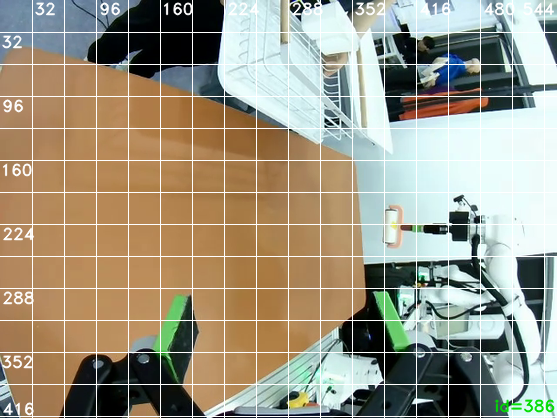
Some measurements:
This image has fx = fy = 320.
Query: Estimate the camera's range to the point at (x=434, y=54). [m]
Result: 2.696
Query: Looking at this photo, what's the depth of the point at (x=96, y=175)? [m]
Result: 0.390
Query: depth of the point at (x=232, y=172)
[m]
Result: 0.631
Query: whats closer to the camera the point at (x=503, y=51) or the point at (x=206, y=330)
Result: point at (x=206, y=330)
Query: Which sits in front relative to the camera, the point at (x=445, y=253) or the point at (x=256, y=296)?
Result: point at (x=256, y=296)
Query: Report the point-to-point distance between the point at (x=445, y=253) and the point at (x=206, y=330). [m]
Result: 1.693
